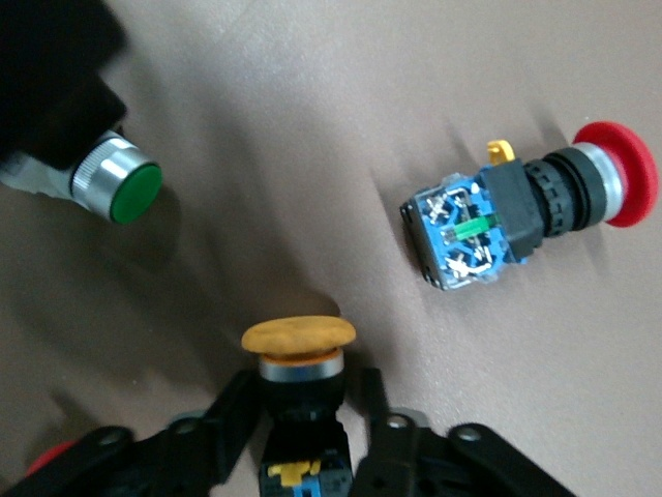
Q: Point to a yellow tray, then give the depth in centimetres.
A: I can't answer that: there isn't a yellow tray in the photo.
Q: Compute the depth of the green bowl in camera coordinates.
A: The camera can't see the green bowl from here.
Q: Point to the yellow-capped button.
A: <298, 338>
